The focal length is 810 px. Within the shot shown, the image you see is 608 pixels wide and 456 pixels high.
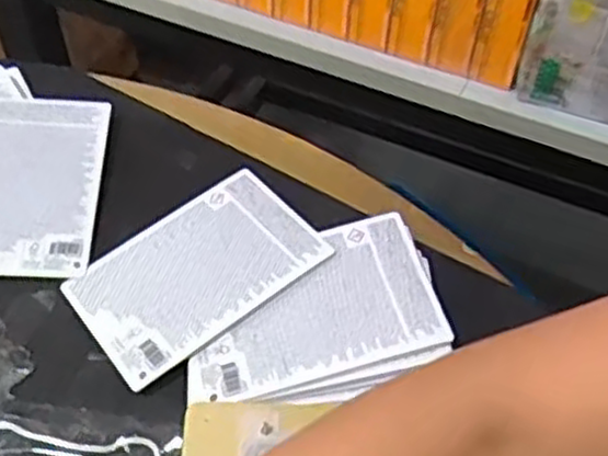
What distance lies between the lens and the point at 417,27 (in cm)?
72.3

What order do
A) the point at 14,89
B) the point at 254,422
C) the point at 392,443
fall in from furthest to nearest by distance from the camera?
the point at 14,89, the point at 254,422, the point at 392,443

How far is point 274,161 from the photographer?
0.679 m

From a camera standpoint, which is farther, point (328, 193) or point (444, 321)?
point (328, 193)

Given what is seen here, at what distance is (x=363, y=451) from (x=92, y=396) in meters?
0.256

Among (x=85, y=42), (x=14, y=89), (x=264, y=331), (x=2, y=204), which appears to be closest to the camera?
(x=264, y=331)

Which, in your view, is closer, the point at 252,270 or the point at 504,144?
the point at 252,270

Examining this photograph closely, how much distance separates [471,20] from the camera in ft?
2.263

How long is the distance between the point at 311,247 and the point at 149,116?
0.219 m

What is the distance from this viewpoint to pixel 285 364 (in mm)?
527

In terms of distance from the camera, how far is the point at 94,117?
2.191ft

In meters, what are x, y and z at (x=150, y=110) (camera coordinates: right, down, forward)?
(-0.135, -0.104, 0.713)

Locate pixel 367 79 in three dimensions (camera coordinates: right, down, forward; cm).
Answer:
(5.8, -13.6, 74.9)

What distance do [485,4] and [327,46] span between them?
0.496 ft

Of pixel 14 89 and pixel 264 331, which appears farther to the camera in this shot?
pixel 14 89

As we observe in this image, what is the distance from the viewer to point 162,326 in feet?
1.817

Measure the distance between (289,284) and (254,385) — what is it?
0.079 m

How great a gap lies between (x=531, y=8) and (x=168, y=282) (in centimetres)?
35.4

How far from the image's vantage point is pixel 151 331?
55.2 cm

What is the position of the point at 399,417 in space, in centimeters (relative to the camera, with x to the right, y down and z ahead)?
(3.9, 7.8, 33.7)

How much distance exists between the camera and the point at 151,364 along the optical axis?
0.538 metres

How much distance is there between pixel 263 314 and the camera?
21.71 inches

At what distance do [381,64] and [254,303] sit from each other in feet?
0.948
